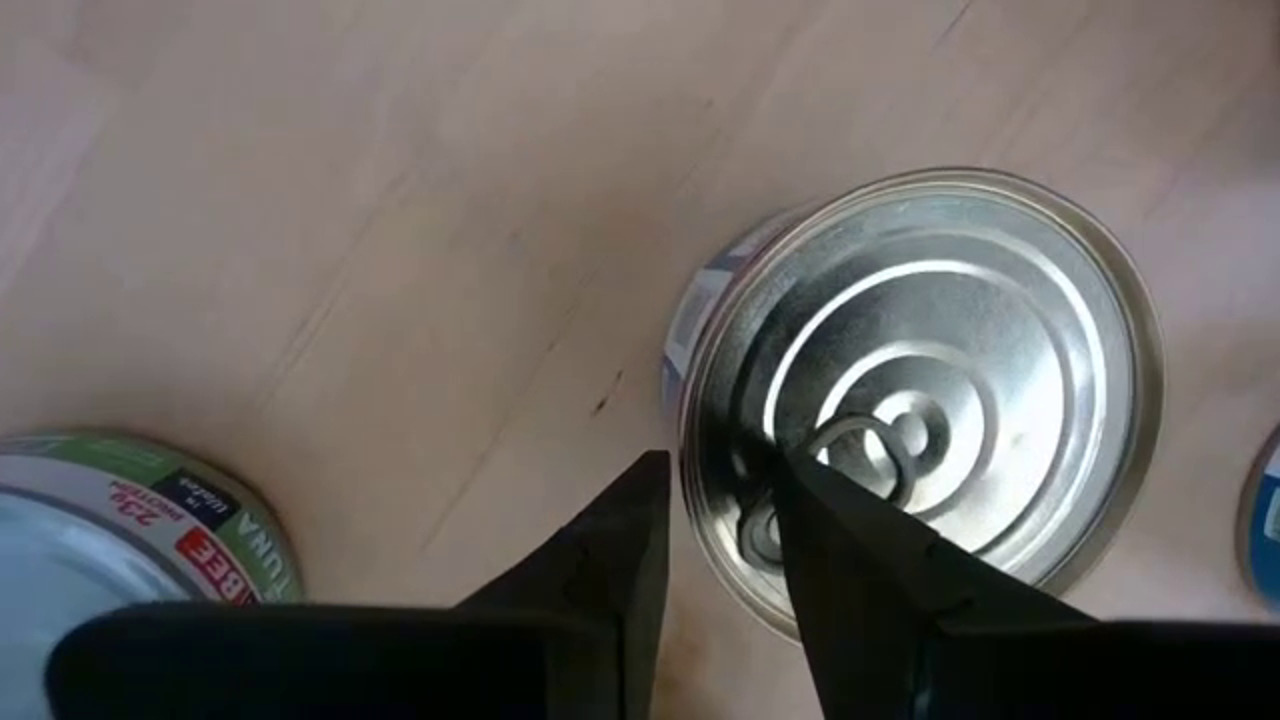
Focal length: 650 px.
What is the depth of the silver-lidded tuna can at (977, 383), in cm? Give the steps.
Physical span: about 8.0 cm
Edges: (679, 433), (1161, 353)
Apparent span = sqrt((1161 - 679)^2 + (433 - 353)^2) = 489 px
Distance = focal length * physical span / apparent span = 650 * 8.0 / 489 = 10.6 cm
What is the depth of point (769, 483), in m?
0.103
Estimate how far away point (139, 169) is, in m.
0.116
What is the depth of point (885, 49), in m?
0.131
